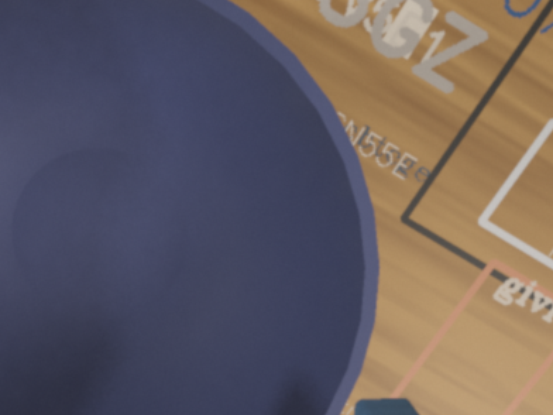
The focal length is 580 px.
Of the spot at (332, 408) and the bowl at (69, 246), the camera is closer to the spot at (332, 408).
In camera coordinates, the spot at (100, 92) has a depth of 6 inches.
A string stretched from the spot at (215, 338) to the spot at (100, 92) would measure 3 inches.
